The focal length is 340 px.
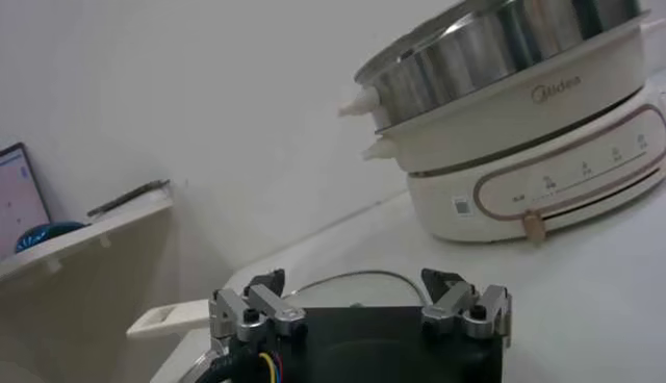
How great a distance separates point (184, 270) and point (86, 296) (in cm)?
25.4

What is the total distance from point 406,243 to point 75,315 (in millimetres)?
842

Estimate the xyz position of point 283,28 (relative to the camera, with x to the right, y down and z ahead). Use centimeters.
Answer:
(-10.9, -34.0, 69.8)

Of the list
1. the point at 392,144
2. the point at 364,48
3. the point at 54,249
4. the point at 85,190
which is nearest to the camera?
the point at 392,144

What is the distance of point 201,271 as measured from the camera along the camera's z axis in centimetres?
79.9

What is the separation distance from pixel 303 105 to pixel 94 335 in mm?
758

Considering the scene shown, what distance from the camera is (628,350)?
188 millimetres

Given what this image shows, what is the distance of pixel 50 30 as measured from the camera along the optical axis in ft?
2.331

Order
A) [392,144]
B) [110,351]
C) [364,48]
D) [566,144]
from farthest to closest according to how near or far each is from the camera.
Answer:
[110,351]
[364,48]
[392,144]
[566,144]

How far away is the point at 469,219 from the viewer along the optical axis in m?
0.347

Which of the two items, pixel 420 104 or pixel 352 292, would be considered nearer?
pixel 420 104

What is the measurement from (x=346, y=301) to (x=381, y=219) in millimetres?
274

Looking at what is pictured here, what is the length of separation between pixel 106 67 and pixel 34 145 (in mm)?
247

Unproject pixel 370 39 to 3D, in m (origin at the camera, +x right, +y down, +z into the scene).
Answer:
(0.071, -0.319, 0.699)

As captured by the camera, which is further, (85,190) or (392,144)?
(85,190)

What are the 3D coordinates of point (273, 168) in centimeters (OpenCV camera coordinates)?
(-13.9, -5.8, 75.1)

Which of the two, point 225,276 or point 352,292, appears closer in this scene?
point 352,292

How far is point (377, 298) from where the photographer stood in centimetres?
36.4

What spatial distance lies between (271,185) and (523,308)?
589 mm

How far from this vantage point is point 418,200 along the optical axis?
0.412 metres

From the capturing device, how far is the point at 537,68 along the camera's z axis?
273 millimetres

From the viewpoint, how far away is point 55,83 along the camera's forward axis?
0.730 metres

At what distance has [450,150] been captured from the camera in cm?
33.5
